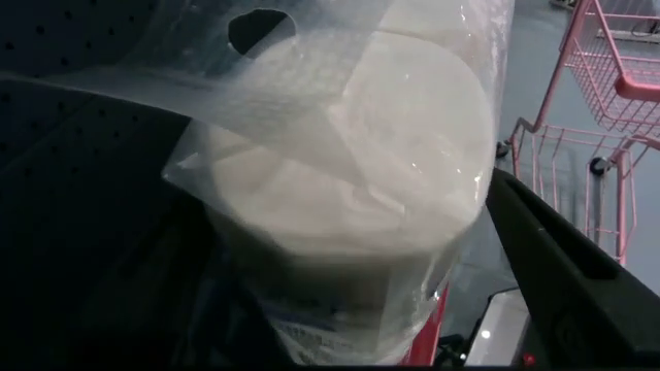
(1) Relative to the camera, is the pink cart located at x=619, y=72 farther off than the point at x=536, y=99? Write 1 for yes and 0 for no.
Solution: 0
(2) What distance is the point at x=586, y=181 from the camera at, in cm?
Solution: Maybe 135 cm.
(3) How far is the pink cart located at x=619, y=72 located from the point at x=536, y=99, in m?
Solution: Around 1.18 m, point to point.
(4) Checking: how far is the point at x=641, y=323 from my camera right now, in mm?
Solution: Roughly 70 mm from the viewpoint.
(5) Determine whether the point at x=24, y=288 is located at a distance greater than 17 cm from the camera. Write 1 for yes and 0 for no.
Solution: 1
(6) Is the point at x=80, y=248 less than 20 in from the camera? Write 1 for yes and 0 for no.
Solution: 1
